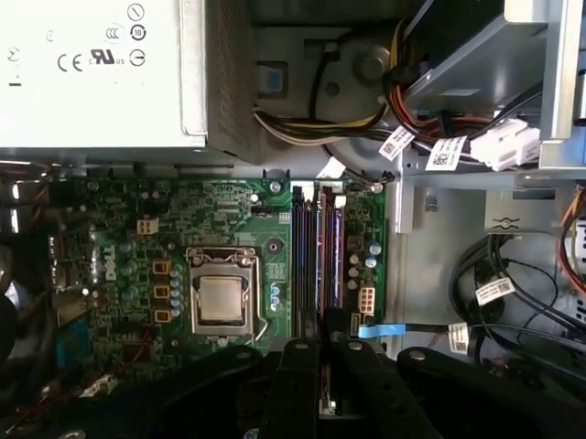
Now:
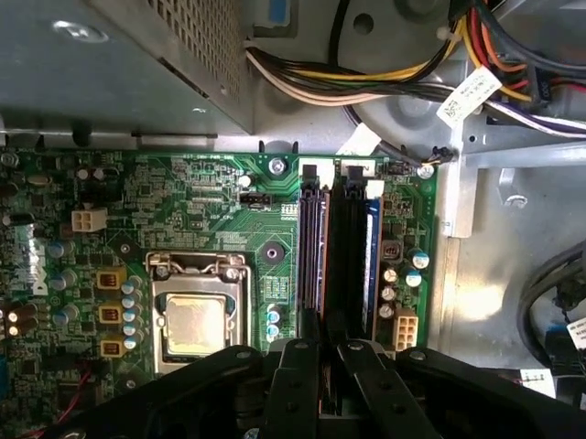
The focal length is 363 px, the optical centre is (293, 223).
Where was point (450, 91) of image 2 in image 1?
[389, 135]
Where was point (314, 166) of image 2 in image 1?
[300, 187]
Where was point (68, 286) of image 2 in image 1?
[132, 273]
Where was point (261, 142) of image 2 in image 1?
[264, 170]
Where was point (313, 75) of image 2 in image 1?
[299, 126]
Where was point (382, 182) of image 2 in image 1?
[345, 196]
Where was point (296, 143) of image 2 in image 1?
[288, 170]
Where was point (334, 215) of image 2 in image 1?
[315, 220]
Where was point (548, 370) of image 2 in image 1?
[465, 323]
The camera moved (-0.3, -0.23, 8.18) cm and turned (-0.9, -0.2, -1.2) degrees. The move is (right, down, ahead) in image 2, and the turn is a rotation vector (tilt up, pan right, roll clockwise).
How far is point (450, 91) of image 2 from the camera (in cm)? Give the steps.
Same point in image 1: (389, 135)
Lens distortion: small
Corrected for the turn = (389, 135) rotated by (0.9, 0.2, 1.2) degrees = (393, 131)
Disparity in x = 393 − 450 = -57 px
Pixels from centre = 393 − 293 = 100 px
Depth = (focal length × move right − pixels from centre × move ahead) ÷ disparity = (363 × (-0.3) − 100 × 8.18) ÷ (-57) = (-108.9 − 818) ÷ (-57) = -926.9 ÷ (-57) = 16.3 cm
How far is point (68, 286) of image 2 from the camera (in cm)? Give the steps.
Same point in image 1: (132, 273)
Lens distortion: small
Corrected for the turn = (132, 273) rotated by (0.9, 0.2, 1.2) degrees = (133, 264)
Disparity in x = 133 − 68 = 65 px
Pixels from centre = 133 − 293 = -160 px
Depth = (focal length × move right − pixels from centre × move ahead) ÷ disparity = (363 × (-0.3) − (-160) × 8.18) ÷ 65 = (-108.9 − (-1308.8)) ÷ 65 = 1199.9 ÷ 65 = 18.5 cm
